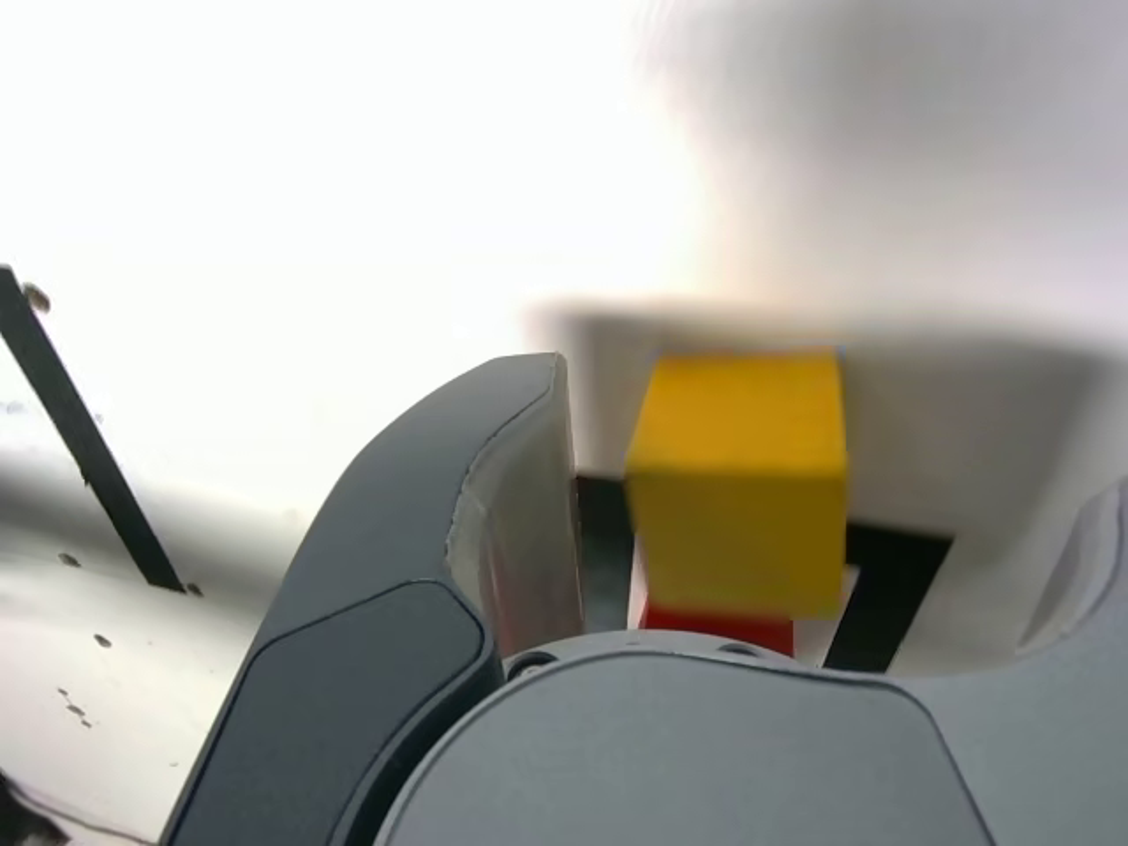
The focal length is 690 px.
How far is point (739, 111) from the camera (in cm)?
12.6
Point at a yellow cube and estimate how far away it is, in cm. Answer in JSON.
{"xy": [737, 448], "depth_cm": 12.5}
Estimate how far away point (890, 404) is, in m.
0.15
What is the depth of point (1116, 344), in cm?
13.2
